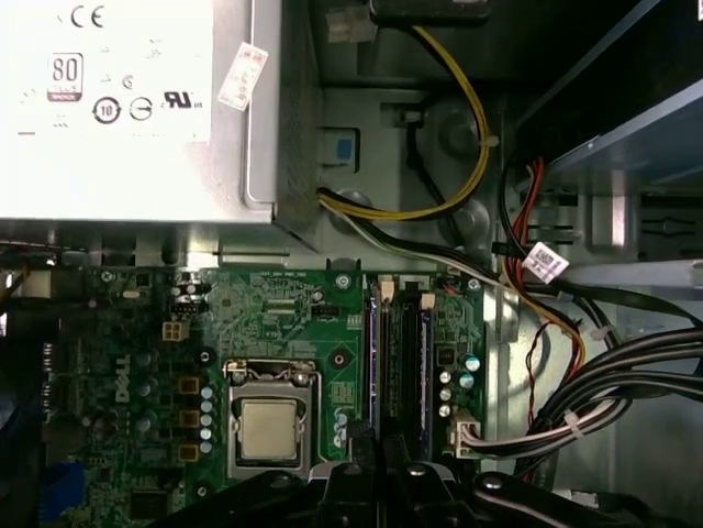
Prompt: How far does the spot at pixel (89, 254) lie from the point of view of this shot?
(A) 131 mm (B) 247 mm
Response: B

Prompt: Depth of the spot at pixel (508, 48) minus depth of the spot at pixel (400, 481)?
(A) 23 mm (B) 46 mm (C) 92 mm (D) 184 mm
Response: C

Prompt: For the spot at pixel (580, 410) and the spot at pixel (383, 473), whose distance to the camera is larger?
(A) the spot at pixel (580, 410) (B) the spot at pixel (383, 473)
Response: A

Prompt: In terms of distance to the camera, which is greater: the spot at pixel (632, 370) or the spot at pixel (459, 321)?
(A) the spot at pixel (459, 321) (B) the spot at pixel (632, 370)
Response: A

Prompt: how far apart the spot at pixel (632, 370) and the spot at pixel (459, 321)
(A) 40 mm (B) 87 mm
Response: B

